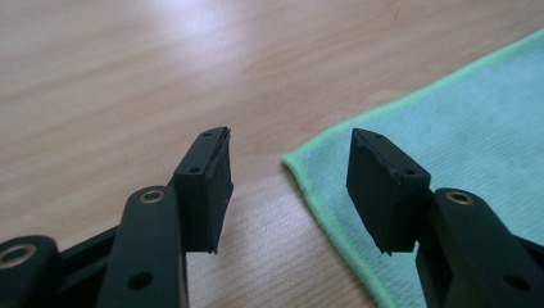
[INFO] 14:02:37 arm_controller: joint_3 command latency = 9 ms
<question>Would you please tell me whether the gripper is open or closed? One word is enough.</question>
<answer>Open</answer>
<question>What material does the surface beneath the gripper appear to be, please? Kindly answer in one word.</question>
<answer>Wood</answer>
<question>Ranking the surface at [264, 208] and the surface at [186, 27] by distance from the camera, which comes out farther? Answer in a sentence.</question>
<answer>Checking the surface at [264, 208] against the surface at [186, 27], the farther from the camera turns out to be the surface at [186, 27].</answer>
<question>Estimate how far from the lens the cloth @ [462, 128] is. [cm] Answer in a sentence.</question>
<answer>Relative to the camera, the cloth @ [462, 128] sits at a depth of 15.6cm.</answer>
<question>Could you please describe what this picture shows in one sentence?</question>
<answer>A black two-fingered gripper is positioned over a light wooden surface, with the corner of a teal cloth with a green edge lying on the right.</answer>
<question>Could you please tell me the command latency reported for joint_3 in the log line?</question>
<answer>It is 9 ms.</answer>
